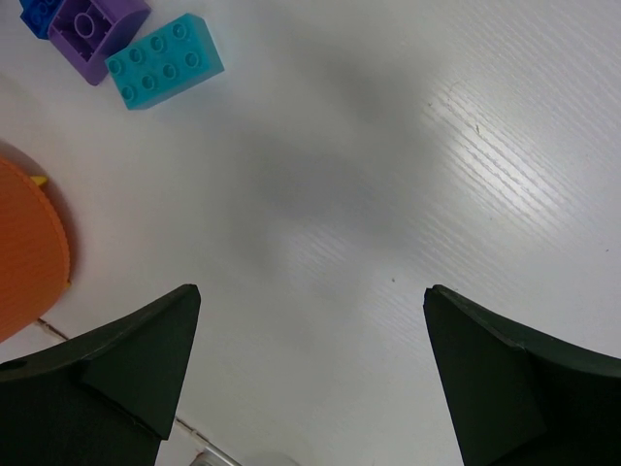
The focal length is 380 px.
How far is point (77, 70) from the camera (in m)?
0.254
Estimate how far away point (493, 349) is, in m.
0.093
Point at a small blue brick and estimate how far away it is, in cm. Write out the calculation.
Pixel: (176, 57)
Edges: (117, 86), (212, 38)
Apparent span = sqrt((212 - 117)^2 + (86 - 38)^2) = 106 px
True span: about 6.5 cm
Distance = focal length * true span / apparent span = 380 * 6.5 / 106 = 23.3 cm
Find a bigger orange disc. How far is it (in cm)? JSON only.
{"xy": [33, 238], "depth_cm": 25.5}
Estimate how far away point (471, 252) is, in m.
0.243
